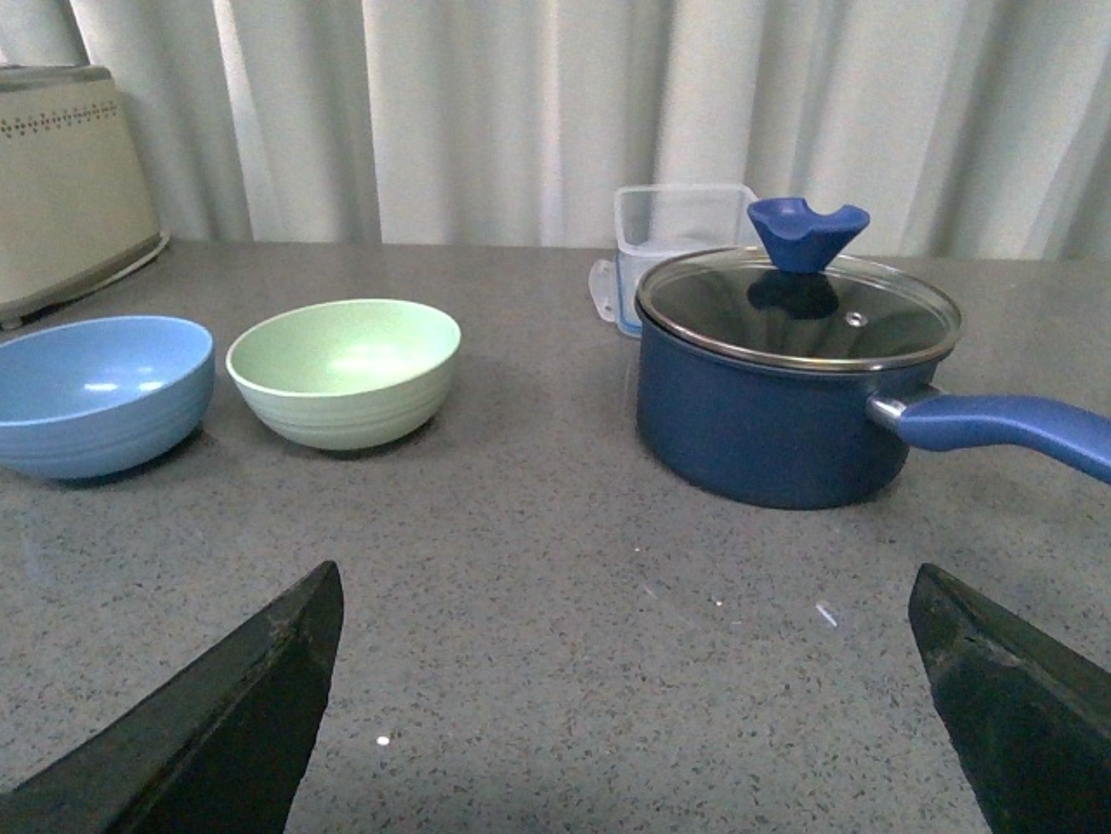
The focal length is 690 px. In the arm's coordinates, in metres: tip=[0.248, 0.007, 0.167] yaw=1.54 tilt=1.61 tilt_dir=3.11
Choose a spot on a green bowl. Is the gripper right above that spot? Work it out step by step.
Green bowl: pixel (341, 374)
Spot straight below the gripper: below the image
Gap right in the image: about -0.159 m
Gap up in the image: about 0.346 m
Image right, in the arm's axes = (cos(yaw), sin(yaw)) = (cos(1.54), sin(1.54)) = (0.031, 1.000)
Image up, in the arm's axes = (-sin(yaw), cos(yaw)) = (-1.000, 0.031)
Move = gap right * image right + gap up * image up = -0.159 * (0.031, 1.000) + 0.346 * (-1.000, 0.031) = (-0.351, -0.148) m
Target = tip + move = (0.248, 0.007) + (-0.351, -0.148) = (-0.103, -0.141) m
Length of the move = sqrt((-0.351)^2 + (-0.148)^2) = 0.381 m
Lined up (within 0.02 m)? 0.381 >= 0.02, so no
